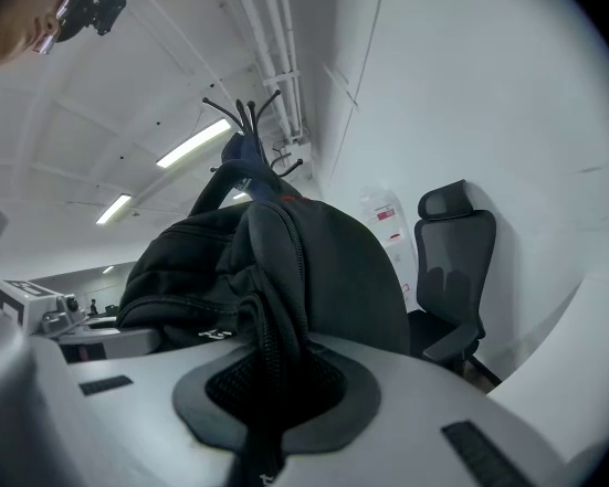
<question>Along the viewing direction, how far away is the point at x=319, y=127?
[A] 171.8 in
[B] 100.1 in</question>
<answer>B</answer>
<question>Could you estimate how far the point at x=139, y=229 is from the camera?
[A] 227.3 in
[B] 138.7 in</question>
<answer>B</answer>
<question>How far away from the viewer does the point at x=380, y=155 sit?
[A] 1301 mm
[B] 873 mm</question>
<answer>A</answer>
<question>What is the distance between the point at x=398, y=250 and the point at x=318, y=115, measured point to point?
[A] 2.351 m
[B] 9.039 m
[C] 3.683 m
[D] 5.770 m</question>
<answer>A</answer>
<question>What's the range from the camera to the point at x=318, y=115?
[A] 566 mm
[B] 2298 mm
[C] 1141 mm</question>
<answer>B</answer>
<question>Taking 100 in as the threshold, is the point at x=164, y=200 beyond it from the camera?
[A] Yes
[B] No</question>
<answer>A</answer>
